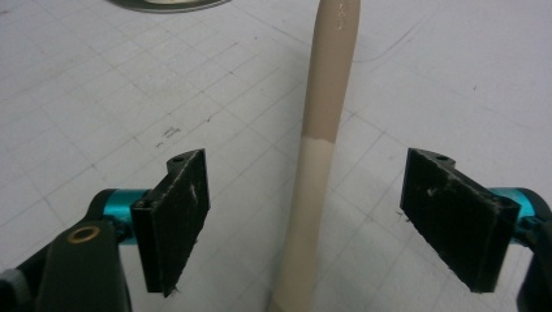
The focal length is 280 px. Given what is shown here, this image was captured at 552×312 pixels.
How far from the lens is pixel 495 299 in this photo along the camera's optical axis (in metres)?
0.111

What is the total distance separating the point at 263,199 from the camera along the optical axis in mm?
133

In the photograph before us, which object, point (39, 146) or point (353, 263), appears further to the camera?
point (39, 146)

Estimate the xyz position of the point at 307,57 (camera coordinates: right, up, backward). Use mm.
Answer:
(21, 66, -190)

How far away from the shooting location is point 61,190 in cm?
13.3

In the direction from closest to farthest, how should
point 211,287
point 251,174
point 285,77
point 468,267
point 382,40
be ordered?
1. point 468,267
2. point 211,287
3. point 251,174
4. point 285,77
5. point 382,40

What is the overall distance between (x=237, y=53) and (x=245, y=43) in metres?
0.013

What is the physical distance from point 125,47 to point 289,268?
0.181 meters

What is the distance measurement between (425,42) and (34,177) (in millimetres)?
252

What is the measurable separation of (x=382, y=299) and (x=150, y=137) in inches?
5.28

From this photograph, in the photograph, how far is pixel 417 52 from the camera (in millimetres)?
196

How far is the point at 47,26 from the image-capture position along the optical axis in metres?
0.205

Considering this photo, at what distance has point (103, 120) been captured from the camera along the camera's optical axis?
0.157 m

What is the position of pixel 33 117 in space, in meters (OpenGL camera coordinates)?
(-0.136, 0.021, -0.157)

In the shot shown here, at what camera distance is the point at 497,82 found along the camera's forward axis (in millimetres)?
181

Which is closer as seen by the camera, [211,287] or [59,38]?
[211,287]

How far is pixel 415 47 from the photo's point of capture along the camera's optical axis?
199 mm

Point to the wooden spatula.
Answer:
(318,156)
